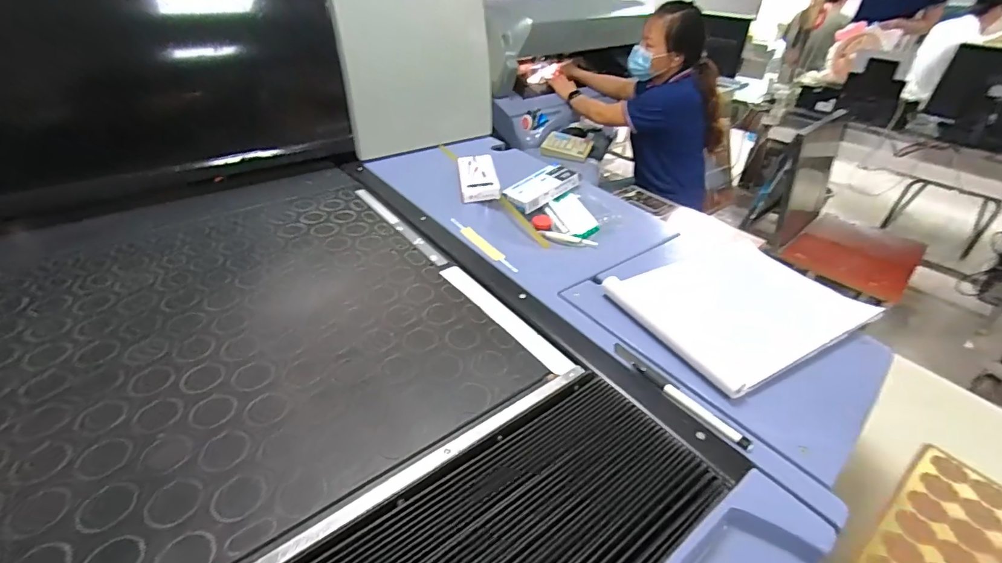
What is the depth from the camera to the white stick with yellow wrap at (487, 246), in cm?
73.0
